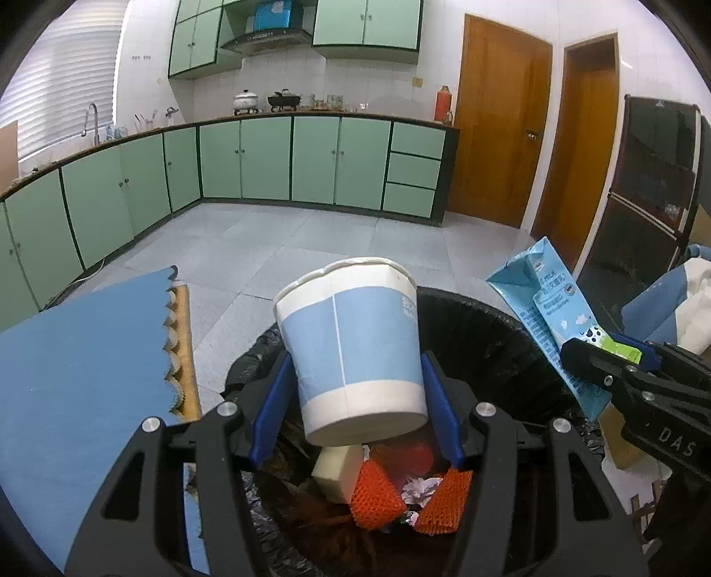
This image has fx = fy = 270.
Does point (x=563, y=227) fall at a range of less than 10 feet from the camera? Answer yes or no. yes
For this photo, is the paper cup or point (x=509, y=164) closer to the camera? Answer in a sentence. Between point (x=509, y=164) and the paper cup, the nearer to the camera turns out to be the paper cup.
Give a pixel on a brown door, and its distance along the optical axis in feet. (x=497, y=125), 6 feet
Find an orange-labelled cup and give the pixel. No orange-labelled cup in view, so I can't say.
